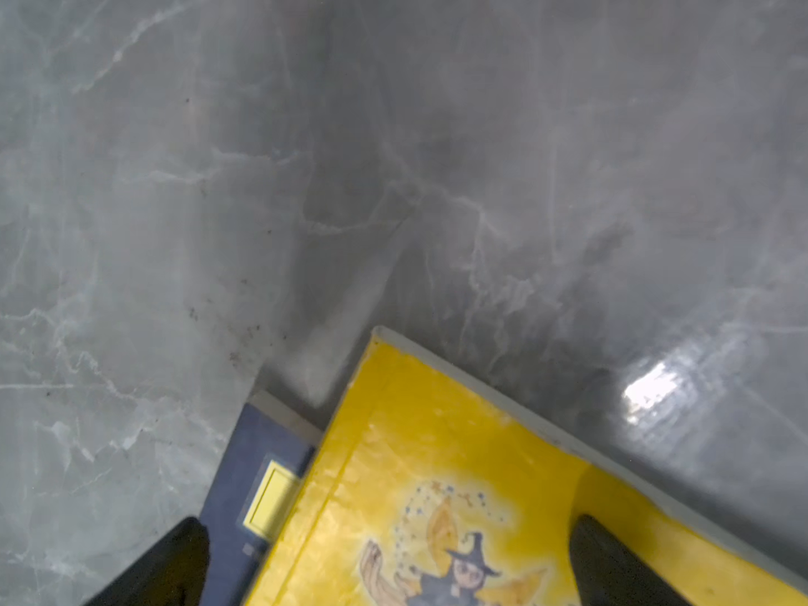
**Question:** What's the distance to the navy book near <262, 468> from the camera position (inches)?
**Answer:** 5.2

**Question:** Give the horizontal offset in the image from the fingertips to the yellow book near <418, 567>. Use inches. Positive means right.
**Answer:** 0.4

**Question:** How far into the scene is the yellow book near <418, 567>, counting from the camera (inches)?
**Answer:** 4.1

**Question:** In this wrist-cam shot, should you move up or down to point straight at the yellow book near <418, 567>?
**Answer:** down

**Question:** Horizontal alignment with the navy book near <262, 468> requires moving which way, left or right?
**Answer:** left

